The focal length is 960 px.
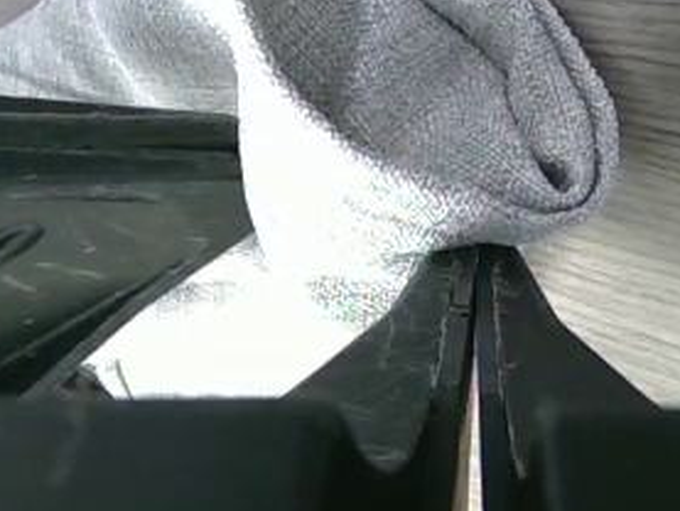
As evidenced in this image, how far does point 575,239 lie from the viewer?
0.16 metres

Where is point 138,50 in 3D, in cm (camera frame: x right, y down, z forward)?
(-3.7, -3.9, 18.5)

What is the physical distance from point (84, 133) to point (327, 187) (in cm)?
4.7

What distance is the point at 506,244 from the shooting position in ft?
0.44

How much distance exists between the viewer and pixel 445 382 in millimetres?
89

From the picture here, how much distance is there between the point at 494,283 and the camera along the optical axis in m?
0.12

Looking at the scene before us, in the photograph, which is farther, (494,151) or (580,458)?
(494,151)

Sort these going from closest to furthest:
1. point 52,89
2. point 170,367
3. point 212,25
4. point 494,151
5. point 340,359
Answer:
point 340,359, point 494,151, point 212,25, point 52,89, point 170,367

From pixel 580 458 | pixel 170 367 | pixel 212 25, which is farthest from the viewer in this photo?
pixel 170 367

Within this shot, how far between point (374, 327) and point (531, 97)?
44mm

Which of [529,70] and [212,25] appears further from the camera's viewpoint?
[212,25]

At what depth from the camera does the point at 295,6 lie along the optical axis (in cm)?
13.1

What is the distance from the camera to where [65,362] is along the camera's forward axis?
0.17m

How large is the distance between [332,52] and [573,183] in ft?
0.12

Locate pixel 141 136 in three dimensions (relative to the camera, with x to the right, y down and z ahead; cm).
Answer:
(-3.1, -2.0, 16.0)

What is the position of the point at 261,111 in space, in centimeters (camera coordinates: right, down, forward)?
(-1.0, -2.0, 13.3)

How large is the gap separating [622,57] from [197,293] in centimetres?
15.6

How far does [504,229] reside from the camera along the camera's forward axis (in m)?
0.13

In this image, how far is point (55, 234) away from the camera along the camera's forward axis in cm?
15.9

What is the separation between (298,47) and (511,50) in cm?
2.9

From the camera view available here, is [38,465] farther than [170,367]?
No

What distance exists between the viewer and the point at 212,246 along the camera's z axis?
0.551ft
